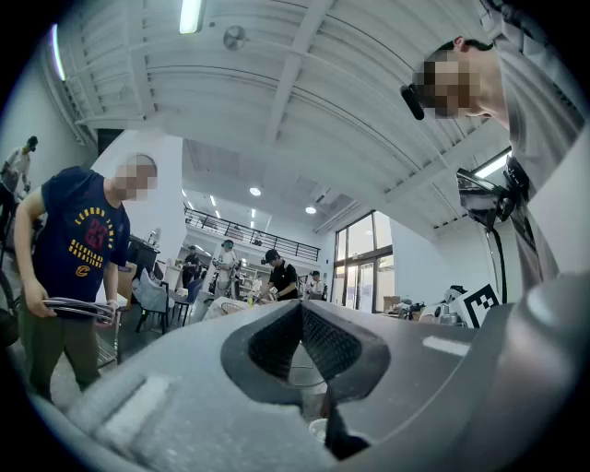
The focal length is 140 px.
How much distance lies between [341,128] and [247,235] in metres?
6.56

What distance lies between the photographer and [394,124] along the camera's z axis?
1035 millimetres

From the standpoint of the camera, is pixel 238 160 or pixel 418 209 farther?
pixel 238 160

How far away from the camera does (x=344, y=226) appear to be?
6.85 m

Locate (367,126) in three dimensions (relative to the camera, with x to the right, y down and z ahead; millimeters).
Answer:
(730, -1094, 1143)

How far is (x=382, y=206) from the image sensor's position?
1931 mm

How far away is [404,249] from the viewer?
3187 mm

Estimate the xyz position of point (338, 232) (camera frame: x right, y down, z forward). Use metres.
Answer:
(2.234, 0.043, 7.215)

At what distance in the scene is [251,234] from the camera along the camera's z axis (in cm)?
695.6

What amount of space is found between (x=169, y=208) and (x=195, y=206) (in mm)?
4513

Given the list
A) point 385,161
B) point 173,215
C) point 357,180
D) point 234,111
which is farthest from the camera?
point 173,215

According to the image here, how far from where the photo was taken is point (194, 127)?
1.20m

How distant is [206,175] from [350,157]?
7.37 meters

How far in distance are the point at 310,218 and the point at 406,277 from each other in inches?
223.69

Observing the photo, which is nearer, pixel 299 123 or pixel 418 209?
pixel 299 123

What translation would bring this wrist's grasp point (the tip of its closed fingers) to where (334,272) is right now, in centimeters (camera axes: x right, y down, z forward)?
(183.5, 195.2, 647.1)

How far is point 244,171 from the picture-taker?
19.953ft

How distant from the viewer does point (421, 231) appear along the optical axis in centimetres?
226.6

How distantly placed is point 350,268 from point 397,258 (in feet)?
8.03

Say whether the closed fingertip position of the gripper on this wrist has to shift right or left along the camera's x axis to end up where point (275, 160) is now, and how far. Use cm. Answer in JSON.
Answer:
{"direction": "left", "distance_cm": 26.6}

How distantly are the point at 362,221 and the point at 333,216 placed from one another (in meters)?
1.43

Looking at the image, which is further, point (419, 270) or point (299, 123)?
point (419, 270)

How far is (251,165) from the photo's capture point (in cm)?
573.8

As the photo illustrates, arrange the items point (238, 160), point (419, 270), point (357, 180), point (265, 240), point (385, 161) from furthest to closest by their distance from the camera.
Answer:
point (265, 240), point (238, 160), point (419, 270), point (357, 180), point (385, 161)

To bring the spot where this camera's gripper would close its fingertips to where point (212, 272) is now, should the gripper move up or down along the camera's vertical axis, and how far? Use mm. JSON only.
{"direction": "down", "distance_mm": 1685}

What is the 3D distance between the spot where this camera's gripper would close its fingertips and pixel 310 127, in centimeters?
169.3

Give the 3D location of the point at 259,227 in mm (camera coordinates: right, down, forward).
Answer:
(-2072, -263, 7526)
